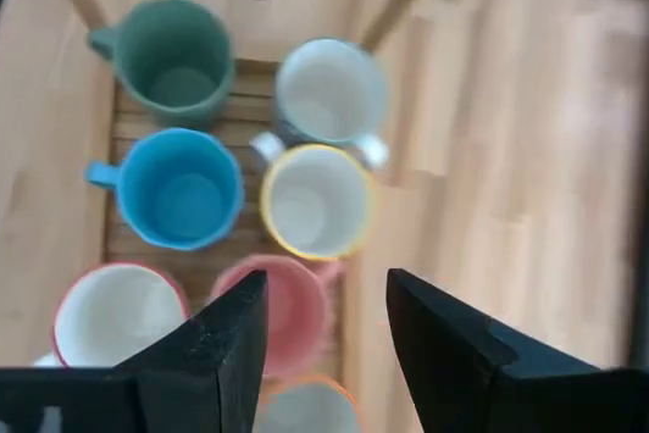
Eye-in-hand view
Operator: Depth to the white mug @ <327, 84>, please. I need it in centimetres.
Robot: Approx. 33.7 centimetres.
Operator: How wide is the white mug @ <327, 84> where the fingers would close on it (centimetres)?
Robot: Approx. 8.6 centimetres.
